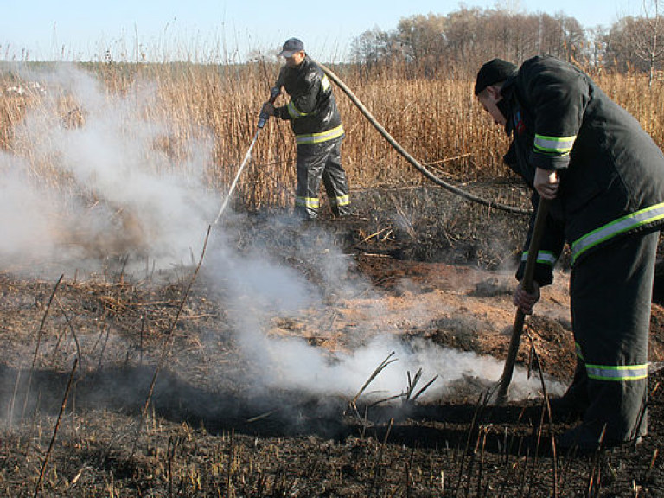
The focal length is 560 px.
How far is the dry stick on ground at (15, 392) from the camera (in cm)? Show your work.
Opposite edges: (19, 367), (9, 425)
Actual size ≈ 30.7 cm
Apparent size = sqrt((19 - 9)^2 + (425 - 367)^2) = 59 px
Distance = focal length * actual size / apparent size = 560 * 30.7 / 59 = 291.4 cm
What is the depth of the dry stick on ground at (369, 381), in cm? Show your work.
Opposite edges: (394, 351), (352, 409)
Actual size ≈ 38.5 cm
Apparent size = sqrt((394 - 352)^2 + (409 - 351)^2) = 72 px
Distance = focal length * actual size / apparent size = 560 * 38.5 / 72 = 299.4 cm
